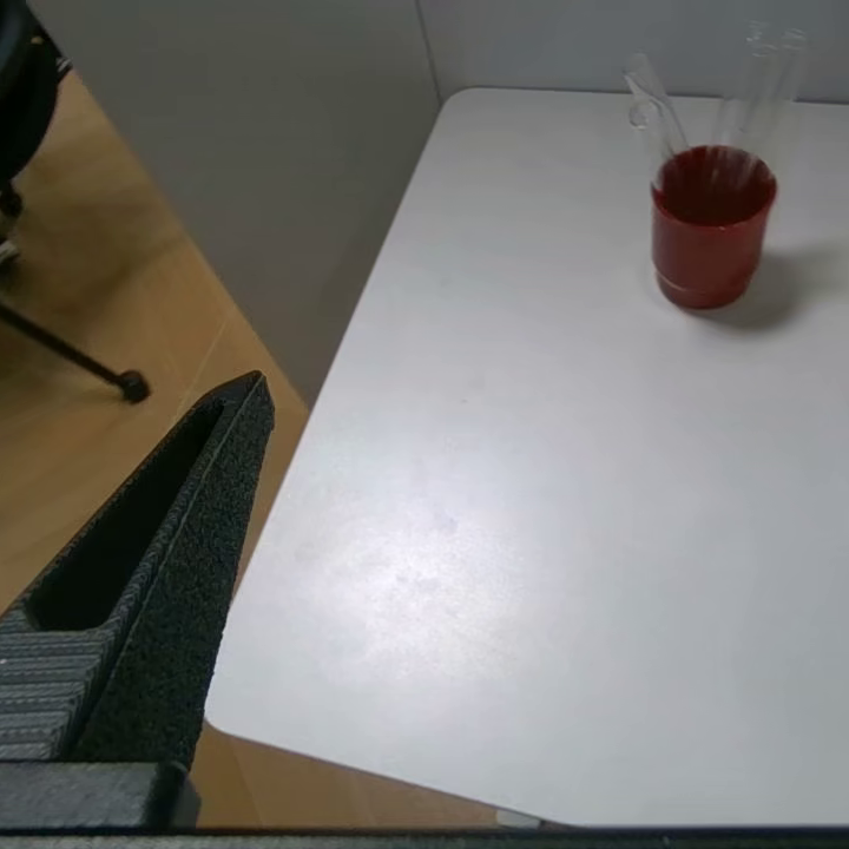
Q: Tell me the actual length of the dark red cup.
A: Approx. 113 mm
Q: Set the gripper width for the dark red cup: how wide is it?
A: Approx. 74 mm
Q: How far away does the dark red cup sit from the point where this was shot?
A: Approx. 536 mm
